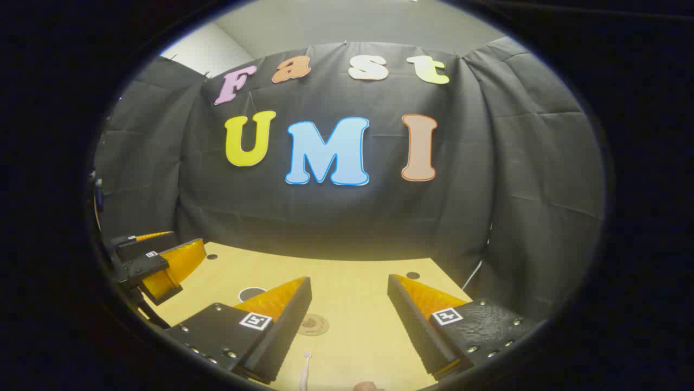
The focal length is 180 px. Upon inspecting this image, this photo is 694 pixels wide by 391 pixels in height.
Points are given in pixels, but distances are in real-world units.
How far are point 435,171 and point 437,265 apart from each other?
47.2cm

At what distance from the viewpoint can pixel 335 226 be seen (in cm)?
72.0

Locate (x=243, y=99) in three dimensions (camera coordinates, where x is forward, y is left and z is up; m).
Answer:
(0.677, 0.572, 0.635)

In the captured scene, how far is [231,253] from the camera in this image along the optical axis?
652 millimetres

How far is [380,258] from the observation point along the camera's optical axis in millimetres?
722

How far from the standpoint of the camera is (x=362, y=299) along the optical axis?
44.9 centimetres

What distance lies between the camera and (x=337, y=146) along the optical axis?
2.210ft

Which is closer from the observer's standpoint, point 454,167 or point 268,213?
point 454,167

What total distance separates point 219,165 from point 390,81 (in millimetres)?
983

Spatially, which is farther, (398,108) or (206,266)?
(398,108)

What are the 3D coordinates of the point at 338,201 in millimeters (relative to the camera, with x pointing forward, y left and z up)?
(702, 38, -4)

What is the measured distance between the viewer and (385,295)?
0.467 meters

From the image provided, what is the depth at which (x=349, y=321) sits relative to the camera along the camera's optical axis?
35.1 centimetres

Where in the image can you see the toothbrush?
(305, 372)

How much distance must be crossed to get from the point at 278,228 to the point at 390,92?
2.865 ft

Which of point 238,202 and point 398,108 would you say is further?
point 238,202

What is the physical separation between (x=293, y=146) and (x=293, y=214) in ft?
1.100

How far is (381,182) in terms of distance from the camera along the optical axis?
670mm
